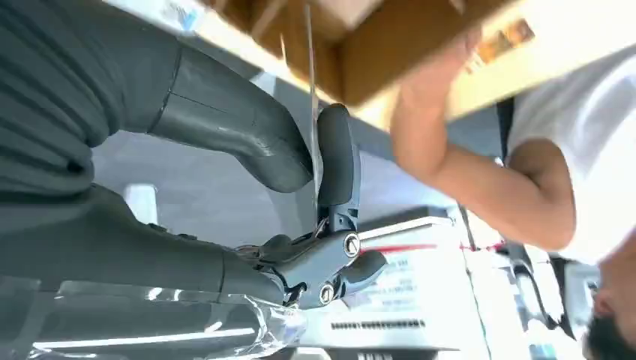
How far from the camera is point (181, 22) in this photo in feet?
0.87

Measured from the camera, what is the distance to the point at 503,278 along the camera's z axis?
5.59m

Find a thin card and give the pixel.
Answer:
(315, 135)

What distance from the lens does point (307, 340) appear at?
24.611 feet

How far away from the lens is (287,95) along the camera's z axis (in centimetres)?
146.0

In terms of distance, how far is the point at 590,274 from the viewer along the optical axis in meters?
1.44
